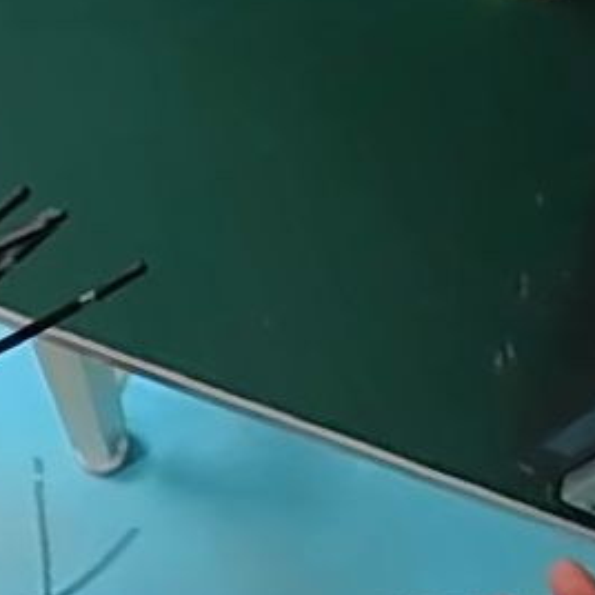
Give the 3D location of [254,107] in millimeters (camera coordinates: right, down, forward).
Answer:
(-20, -86, 602)

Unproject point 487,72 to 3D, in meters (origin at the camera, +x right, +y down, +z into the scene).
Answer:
(0.086, -0.102, 0.607)

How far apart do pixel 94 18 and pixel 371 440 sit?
0.224 metres

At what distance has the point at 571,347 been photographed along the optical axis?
0.558 metres

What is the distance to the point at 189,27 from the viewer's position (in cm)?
60.4

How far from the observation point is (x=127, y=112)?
59.3 centimetres

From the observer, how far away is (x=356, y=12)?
2.028 feet

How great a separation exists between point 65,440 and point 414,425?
27.30 inches

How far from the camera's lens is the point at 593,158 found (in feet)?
1.912

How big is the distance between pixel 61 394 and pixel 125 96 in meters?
0.649

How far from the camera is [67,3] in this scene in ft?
1.940

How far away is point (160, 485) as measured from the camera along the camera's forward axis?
4.147ft

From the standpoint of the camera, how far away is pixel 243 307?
0.579 metres

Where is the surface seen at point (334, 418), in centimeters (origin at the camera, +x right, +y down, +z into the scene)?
(1.5, 5.0, 56.3)

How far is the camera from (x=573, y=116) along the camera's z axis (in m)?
0.591

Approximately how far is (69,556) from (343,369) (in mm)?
598

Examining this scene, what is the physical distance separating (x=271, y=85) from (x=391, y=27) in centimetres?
6.3

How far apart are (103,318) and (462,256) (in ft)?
0.515
